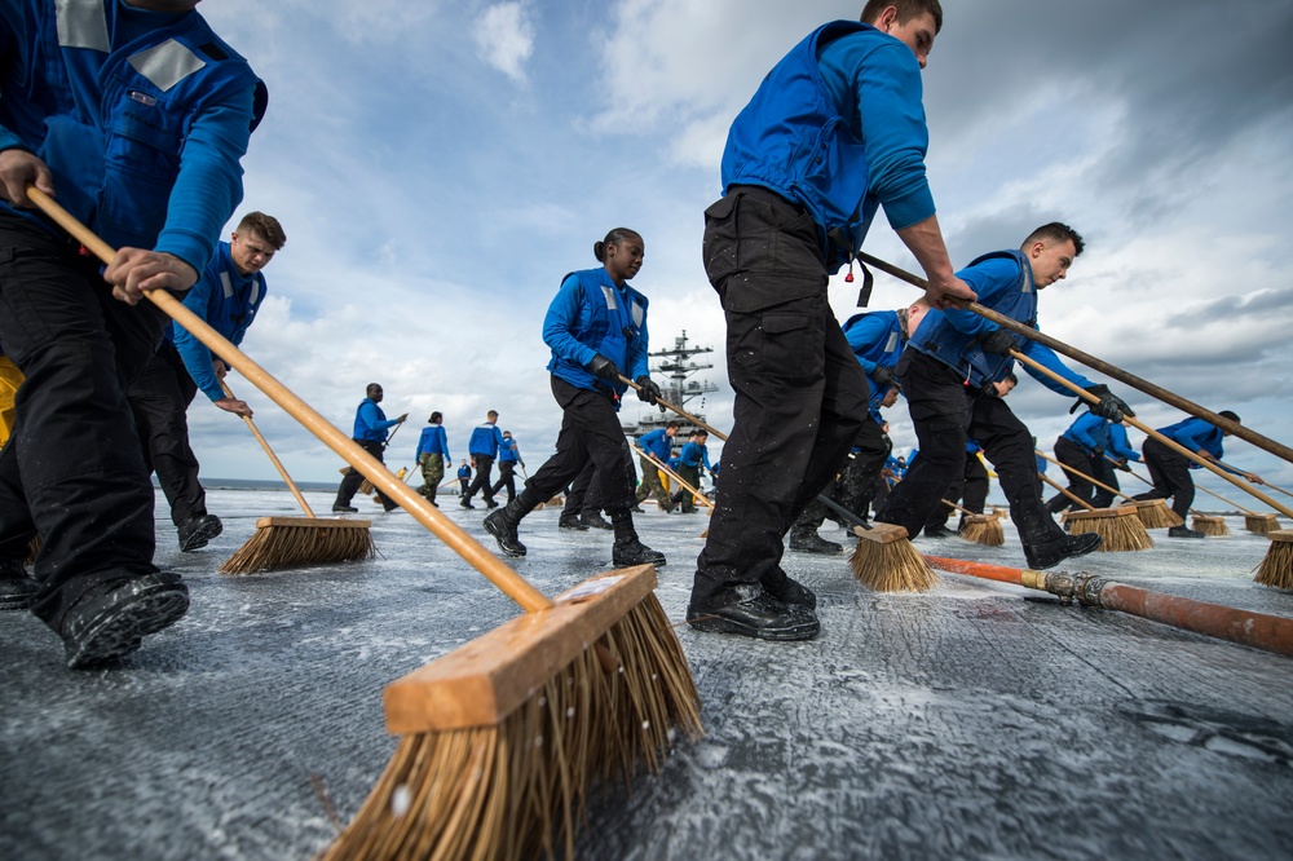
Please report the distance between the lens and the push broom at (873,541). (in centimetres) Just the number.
238.1
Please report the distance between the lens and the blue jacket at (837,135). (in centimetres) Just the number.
179.2
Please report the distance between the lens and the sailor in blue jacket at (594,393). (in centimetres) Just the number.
315.2
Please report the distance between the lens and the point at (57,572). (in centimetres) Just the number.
136.3
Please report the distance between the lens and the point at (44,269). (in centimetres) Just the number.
151.5
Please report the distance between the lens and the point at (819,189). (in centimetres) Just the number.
176.6
